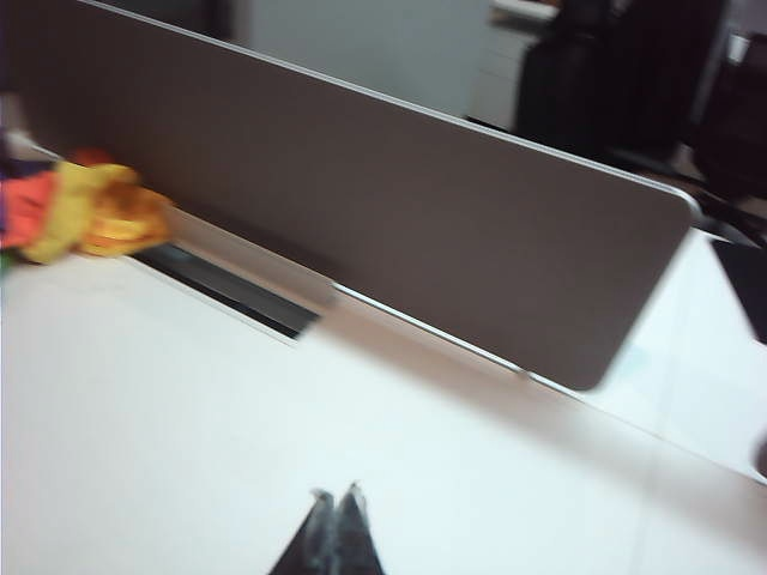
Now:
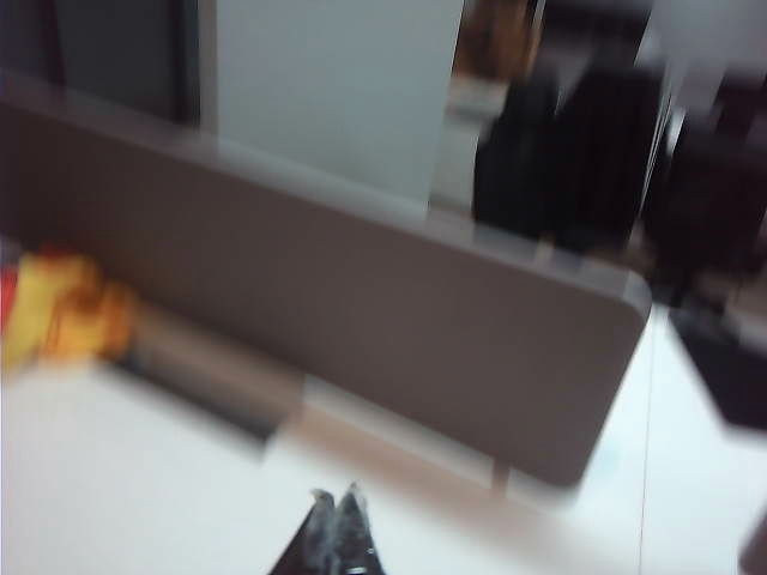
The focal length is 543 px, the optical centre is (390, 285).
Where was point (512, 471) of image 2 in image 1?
[531, 373]
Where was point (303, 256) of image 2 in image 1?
[332, 160]
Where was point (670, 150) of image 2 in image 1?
[727, 64]
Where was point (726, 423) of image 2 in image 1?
[757, 344]
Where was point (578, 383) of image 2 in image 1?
[606, 293]
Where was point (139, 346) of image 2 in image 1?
[173, 250]
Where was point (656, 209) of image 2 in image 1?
[706, 128]
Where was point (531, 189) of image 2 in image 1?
[573, 103]
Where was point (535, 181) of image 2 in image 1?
[578, 94]
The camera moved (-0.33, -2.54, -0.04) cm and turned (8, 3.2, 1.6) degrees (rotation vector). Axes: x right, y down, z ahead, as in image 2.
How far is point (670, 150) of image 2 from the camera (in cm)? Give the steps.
Same point in image 1: (727, 64)
Lens distortion: small
Without the rotation = (727, 64) rotated by (-8, -3.2, -1.6) degrees = (668, 145)
Shift in y = 145 - 150 = -5 px, too small to triangulate
Depth ~ 264.1 cm
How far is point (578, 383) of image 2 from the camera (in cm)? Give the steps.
Same point in image 1: (606, 293)
Lens distortion: small
Without the rotation = (606, 293) rotated by (-8, -3.2, -1.6) degrees = (575, 363)
Shift in y = 363 - 383 = -20 px
Pixels from centre = 363 - 285 = 78 px
Depth = (focal length * move down - pixels from centre * move ahead) / shift = (543 * (-2.54) - 78 * (-0.04)) / (-20) = (-1379.22 - (-3.12)) / (-20) = -1376.1 / (-20) = 68.8 cm
